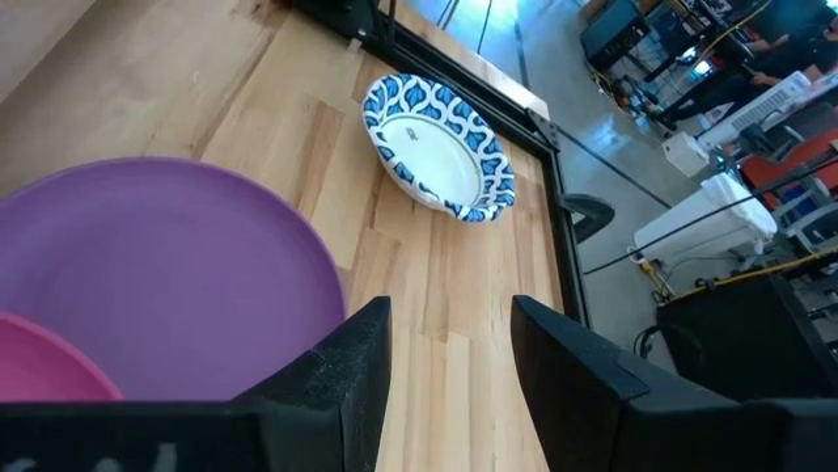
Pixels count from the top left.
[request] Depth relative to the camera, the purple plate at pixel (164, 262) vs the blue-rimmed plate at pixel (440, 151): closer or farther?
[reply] Closer.
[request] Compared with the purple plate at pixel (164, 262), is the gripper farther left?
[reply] No.
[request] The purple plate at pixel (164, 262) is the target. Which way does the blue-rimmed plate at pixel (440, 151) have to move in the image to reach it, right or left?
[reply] Left.
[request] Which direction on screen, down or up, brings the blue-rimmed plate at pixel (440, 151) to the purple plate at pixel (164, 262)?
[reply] Down.
